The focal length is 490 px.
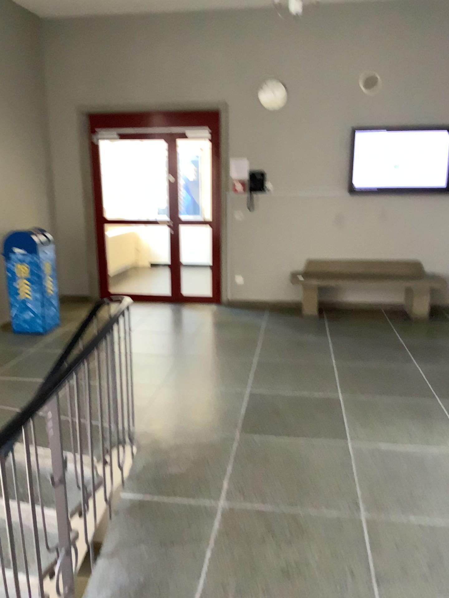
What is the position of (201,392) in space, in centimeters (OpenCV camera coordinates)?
(-17, 75, 370)

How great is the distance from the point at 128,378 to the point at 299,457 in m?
1.08

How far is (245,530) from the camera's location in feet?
7.43

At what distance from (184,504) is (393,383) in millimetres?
2128

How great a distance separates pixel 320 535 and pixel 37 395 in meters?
1.40

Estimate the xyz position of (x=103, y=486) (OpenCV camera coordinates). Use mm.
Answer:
(-619, 993, 2537)

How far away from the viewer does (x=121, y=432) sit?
2691 millimetres

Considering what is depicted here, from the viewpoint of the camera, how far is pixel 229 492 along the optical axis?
2.53m

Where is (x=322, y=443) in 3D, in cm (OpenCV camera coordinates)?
(60, 92, 300)

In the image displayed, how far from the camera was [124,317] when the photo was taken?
9.45 ft

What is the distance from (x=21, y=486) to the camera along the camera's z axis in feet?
7.80

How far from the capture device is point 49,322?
488 cm

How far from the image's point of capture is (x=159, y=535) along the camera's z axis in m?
2.23

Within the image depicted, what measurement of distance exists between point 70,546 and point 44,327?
3178mm

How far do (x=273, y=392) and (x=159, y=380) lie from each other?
919mm

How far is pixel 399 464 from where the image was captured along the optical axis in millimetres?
2787

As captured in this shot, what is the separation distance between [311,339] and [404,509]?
2.49 m

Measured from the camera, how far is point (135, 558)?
6.90ft
